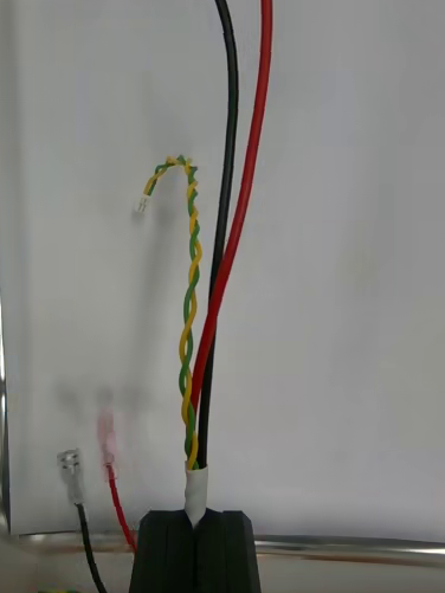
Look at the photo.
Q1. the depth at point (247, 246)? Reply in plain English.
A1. Roughly 5.9 inches from the viewpoint.

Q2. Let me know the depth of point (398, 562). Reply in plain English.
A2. Roughly 7.3 inches from the viewpoint.

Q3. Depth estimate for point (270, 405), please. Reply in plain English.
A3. I'd estimate 6.6 inches.

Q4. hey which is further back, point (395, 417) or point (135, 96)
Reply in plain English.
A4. Point (395, 417) lies farther out.

